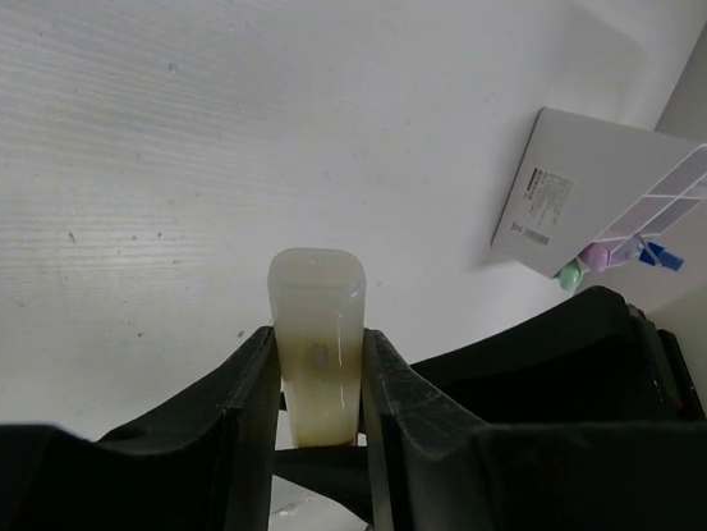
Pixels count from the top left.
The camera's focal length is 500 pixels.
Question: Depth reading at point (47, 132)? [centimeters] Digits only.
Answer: 21.3

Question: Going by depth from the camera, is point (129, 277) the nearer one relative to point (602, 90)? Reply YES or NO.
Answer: YES

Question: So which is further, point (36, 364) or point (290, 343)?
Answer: point (36, 364)

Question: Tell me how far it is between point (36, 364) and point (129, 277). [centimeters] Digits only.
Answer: 6.4

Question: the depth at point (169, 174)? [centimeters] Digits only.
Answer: 25.7

